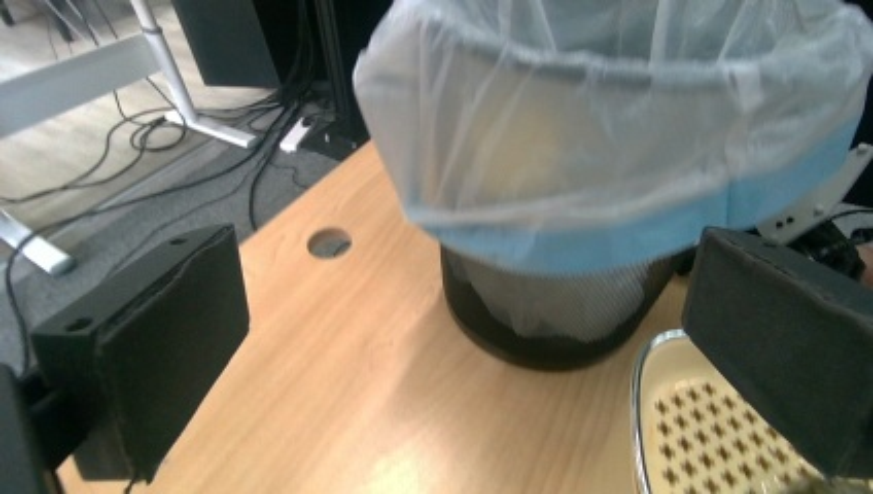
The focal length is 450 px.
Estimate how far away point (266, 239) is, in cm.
50.2
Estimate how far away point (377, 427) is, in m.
0.348
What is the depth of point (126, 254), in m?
1.382
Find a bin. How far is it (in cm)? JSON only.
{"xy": [616, 165], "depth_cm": 19.8}
